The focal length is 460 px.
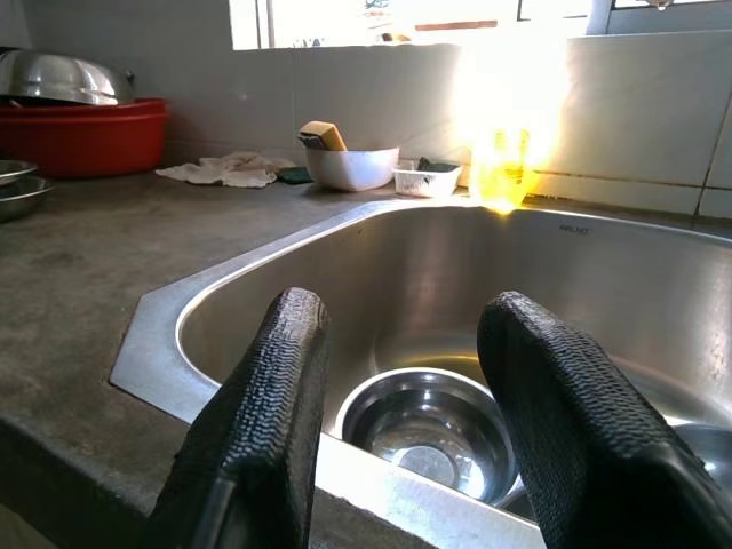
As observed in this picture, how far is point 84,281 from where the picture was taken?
0.34 metres

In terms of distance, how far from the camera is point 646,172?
1.753ft

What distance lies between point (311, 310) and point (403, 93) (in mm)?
629

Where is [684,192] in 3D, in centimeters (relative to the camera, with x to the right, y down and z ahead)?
(36.0, -8.7, 52.2)

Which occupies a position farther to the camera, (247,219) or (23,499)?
(247,219)

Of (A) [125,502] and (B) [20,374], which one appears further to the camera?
(B) [20,374]

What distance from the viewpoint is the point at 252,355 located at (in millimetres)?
72

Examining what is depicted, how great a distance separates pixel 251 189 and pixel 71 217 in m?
0.23

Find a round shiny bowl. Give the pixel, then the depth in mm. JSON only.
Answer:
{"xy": [429, 424], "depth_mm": 441}

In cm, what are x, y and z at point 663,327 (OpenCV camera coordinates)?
(32.0, 6.2, 49.7)

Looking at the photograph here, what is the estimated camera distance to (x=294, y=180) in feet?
2.23

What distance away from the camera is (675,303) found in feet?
1.59

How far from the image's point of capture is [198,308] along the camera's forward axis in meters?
0.30

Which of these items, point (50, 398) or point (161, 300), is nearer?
point (50, 398)

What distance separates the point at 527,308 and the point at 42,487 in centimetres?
20.8

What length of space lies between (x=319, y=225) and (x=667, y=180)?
0.40m

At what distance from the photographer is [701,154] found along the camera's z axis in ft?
1.65

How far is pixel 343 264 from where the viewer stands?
1.590 ft
